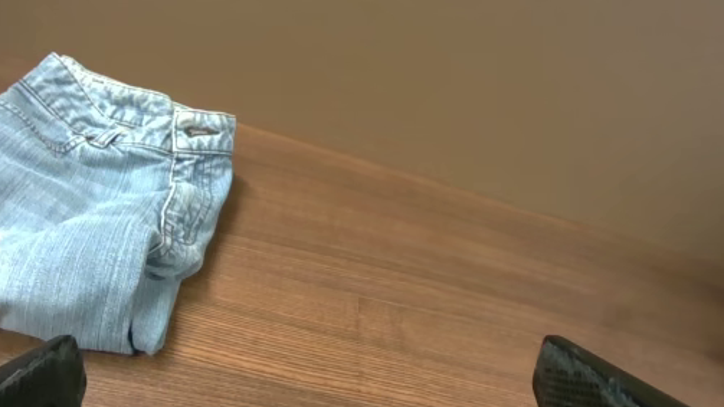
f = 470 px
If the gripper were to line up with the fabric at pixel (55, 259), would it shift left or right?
Left

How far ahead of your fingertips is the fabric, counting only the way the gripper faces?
140 mm

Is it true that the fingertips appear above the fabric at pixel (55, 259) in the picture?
No

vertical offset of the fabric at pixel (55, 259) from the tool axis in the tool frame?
Down by 71 mm

